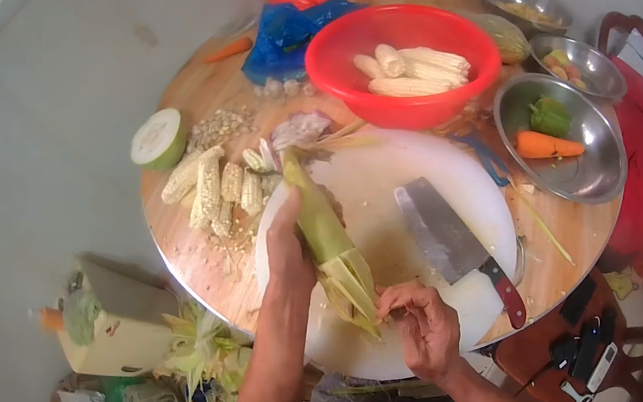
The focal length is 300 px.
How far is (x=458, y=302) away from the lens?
0.379 meters

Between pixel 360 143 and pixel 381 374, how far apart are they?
1.291 feet

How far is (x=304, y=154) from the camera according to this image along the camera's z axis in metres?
0.390

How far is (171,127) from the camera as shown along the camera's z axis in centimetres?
61.1

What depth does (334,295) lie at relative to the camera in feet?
1.165

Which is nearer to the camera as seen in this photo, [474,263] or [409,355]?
[409,355]

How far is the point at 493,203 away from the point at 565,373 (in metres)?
0.583

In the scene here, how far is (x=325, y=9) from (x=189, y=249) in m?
0.709

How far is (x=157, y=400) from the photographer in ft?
2.626

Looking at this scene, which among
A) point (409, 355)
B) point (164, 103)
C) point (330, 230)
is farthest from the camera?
point (164, 103)

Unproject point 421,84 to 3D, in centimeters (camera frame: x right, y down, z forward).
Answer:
(18.0, -21.5, 50.1)

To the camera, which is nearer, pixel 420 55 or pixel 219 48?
pixel 420 55

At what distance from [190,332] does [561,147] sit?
1154 millimetres

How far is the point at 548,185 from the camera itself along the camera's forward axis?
447 mm

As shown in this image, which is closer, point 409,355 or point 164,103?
point 409,355

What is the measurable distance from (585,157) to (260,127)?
72.0 cm

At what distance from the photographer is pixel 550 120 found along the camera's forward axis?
0.459m

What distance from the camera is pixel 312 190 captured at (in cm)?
37.5

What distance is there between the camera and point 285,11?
0.697 metres

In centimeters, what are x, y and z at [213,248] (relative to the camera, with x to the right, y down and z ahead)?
(-20.9, 8.9, 55.1)

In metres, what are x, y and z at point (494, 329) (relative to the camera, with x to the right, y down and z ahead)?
(0.264, 0.191, 0.372)

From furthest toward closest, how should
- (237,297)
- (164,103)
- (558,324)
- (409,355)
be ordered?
(164,103), (558,324), (237,297), (409,355)

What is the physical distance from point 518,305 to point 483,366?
0.803 metres
